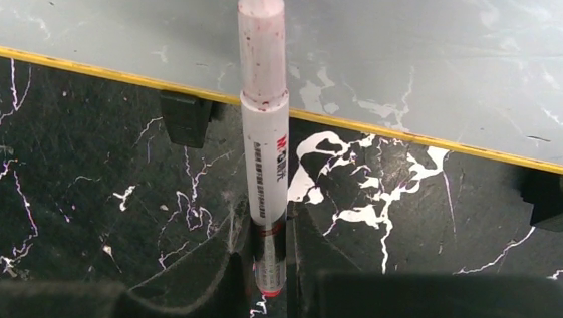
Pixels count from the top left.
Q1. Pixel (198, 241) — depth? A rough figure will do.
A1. 22 centimeters, roughly.

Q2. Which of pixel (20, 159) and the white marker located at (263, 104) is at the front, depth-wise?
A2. The white marker located at (263, 104), I think.

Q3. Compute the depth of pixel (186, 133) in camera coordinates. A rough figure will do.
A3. It's roughly 16 centimeters from the lens.

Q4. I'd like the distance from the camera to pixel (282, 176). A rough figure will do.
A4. Its depth is about 11 centimeters.

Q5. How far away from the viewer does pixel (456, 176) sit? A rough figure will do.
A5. About 19 centimeters.

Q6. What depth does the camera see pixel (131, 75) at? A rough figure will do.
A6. Depth: 14 centimeters.

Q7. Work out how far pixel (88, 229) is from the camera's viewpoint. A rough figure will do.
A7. Estimated at 22 centimeters.

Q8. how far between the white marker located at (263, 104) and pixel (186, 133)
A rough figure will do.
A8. They're about 8 centimeters apart.

